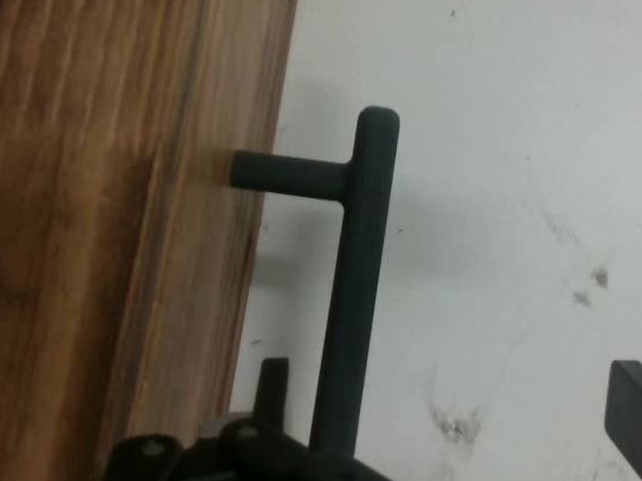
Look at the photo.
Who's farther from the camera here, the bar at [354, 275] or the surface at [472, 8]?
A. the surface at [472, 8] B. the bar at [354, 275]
A
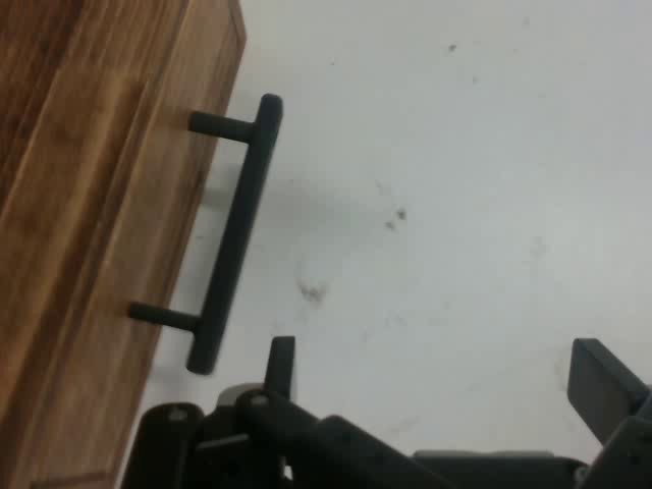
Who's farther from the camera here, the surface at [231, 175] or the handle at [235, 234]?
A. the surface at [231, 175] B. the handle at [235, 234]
A
